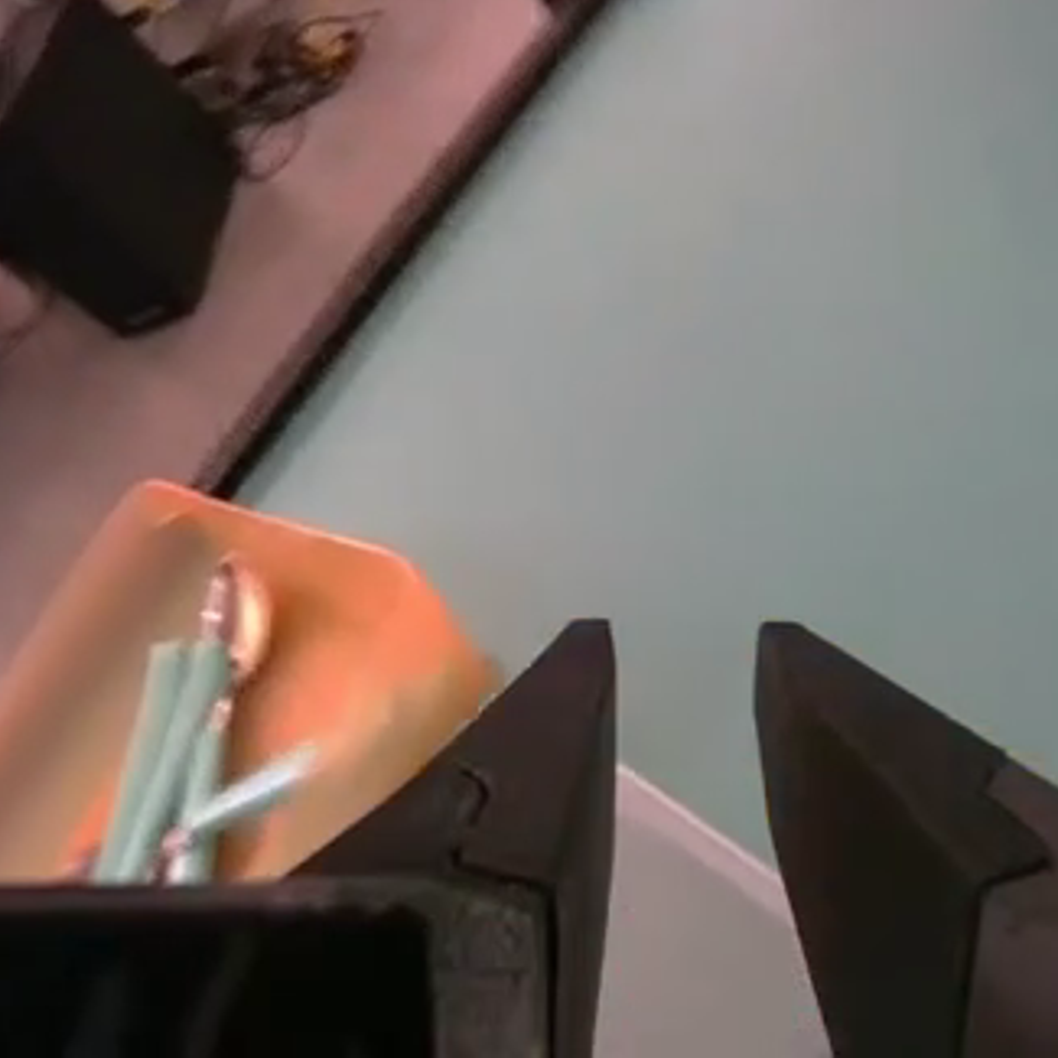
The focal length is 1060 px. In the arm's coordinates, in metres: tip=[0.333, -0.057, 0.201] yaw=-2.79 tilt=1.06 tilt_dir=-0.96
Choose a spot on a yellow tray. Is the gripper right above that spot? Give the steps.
Yellow tray: pixel (346, 662)
Where the gripper would land: (981, 1030)
Offset right in the image ~ -0.219 m
Offset up in the image ~ 0.153 m
Image right, in the arm's axes = (cos(yaw), sin(yaw)) = (cos(-2.79), sin(-2.79)) = (-0.939, -0.344)
Image up, in the arm's axes = (-sin(yaw), cos(yaw)) = (0.344, -0.939)
Move = offset right * image right + offset up * image up = -0.219 * (-0.939, -0.344) + 0.153 * (0.344, -0.939) = (0.258, -0.068) m
Target = tip + move = (0.333, -0.057) + (0.258, -0.068) = (0.591, -0.125) m
Length of the move = sqrt(0.258**2 + (-0.068)**2) = 0.267 m
Lined up (within 0.02 m)? 0.267 >= 0.02, so no
